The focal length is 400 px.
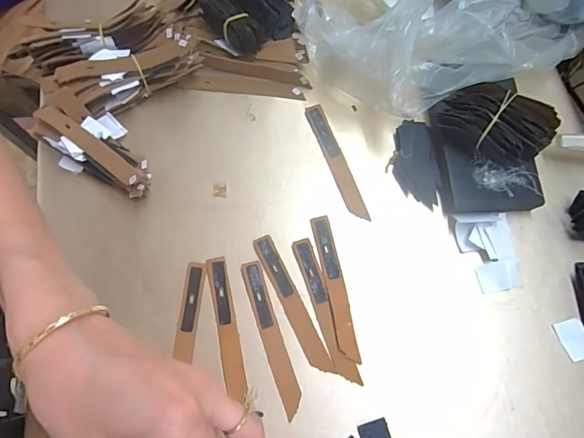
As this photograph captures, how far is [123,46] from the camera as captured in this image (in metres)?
0.391

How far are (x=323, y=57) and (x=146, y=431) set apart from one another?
330mm

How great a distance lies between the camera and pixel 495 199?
1.146 feet

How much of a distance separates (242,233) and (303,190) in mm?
70

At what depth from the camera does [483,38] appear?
0.343 metres

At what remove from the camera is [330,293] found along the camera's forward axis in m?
0.343

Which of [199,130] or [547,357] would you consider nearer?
[547,357]

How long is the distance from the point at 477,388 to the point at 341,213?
17.9cm

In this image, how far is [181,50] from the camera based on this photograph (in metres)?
0.371

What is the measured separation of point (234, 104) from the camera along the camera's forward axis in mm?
406

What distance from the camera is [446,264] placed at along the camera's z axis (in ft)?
1.170

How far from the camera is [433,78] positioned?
35.7 cm

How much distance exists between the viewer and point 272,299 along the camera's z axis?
1.126ft

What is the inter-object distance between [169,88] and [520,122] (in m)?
0.323

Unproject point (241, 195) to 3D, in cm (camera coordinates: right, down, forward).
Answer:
(-4.7, -2.2, 37.5)

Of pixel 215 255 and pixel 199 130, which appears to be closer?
pixel 215 255

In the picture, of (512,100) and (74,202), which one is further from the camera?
(74,202)

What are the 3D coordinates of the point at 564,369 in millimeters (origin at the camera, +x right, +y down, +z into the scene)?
(219, 121, 325)

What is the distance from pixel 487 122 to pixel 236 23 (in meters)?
0.246

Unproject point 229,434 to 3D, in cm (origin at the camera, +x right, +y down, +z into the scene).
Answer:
(-3.3, 11.5, 21.6)

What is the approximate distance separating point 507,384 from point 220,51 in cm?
39.5
